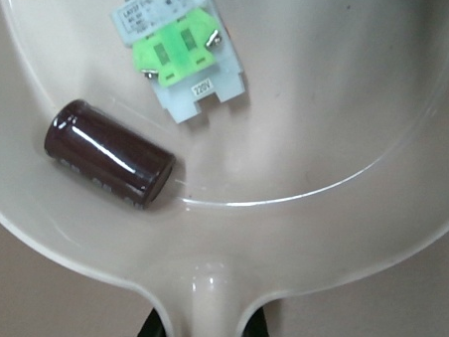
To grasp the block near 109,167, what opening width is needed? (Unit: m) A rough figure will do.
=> Around 0.03 m across.
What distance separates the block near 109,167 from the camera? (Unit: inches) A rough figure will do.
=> The depth is 7 in.
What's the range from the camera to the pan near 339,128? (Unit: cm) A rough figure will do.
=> It's about 19 cm away.
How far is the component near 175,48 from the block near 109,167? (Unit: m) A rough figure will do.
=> They're about 0.06 m apart.
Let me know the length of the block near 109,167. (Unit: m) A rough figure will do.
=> Best guess, 0.06 m.
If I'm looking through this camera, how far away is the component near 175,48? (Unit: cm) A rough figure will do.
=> Around 17 cm.
